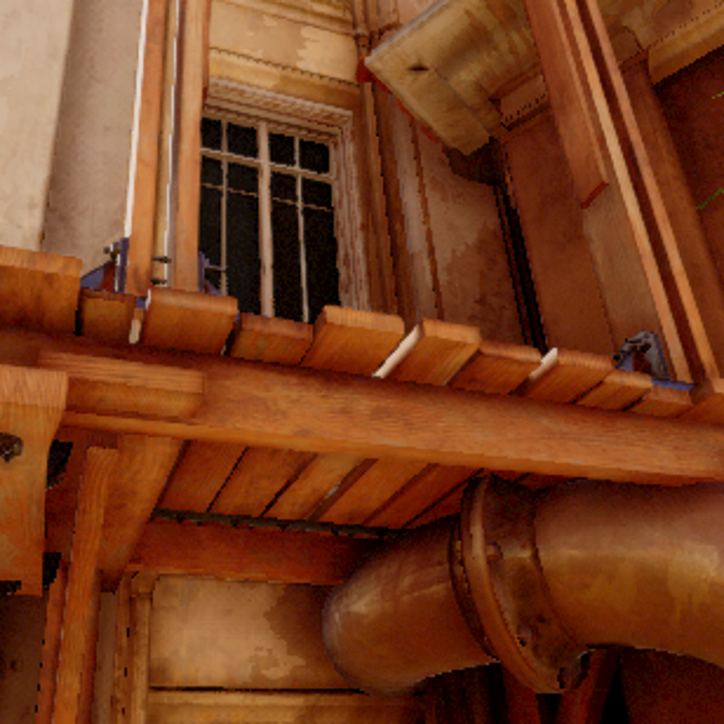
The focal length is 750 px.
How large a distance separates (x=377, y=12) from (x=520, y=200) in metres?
2.56

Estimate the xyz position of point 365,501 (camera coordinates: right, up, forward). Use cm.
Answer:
(0, -50, 261)

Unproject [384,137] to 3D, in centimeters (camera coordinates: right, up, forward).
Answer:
(11, 140, 500)

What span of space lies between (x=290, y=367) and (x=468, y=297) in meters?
2.74

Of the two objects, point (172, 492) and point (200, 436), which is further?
point (172, 492)

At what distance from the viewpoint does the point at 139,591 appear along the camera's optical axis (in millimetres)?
2940

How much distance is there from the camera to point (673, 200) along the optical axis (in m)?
3.32

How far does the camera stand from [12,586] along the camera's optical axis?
233 centimetres

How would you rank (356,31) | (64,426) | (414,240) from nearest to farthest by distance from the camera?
1. (64,426)
2. (414,240)
3. (356,31)

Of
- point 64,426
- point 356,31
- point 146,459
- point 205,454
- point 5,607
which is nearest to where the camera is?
point 64,426

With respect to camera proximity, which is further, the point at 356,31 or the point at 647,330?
the point at 356,31

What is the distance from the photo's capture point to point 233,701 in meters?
2.92

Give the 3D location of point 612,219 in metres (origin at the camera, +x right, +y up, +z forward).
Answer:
(0.81, 0.46, 2.68)

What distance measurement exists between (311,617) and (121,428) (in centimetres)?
192

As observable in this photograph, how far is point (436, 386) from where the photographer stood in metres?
1.93

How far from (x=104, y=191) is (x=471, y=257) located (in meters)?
2.09

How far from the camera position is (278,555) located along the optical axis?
2.76 m

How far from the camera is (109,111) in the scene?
4049 mm

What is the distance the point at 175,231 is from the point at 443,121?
294cm

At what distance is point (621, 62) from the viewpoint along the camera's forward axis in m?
3.84

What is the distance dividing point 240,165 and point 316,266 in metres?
0.84

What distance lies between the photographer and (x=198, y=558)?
8.63 feet

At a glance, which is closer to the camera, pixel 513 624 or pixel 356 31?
pixel 513 624
